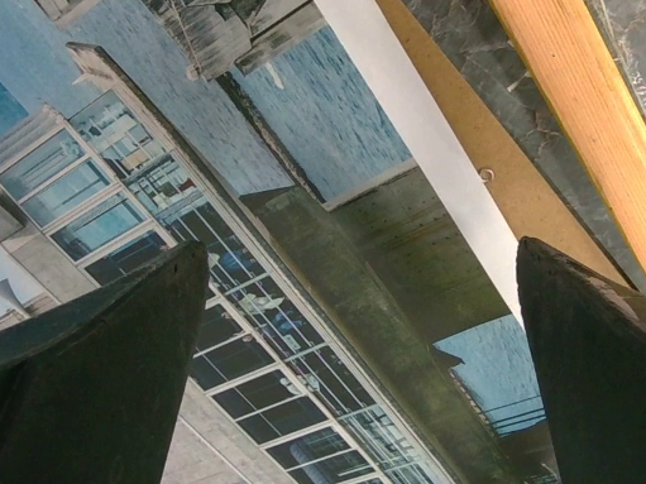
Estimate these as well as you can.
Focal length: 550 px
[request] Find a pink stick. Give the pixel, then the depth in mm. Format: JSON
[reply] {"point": null, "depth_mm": null}
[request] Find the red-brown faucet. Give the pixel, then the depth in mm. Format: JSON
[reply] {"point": null, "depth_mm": null}
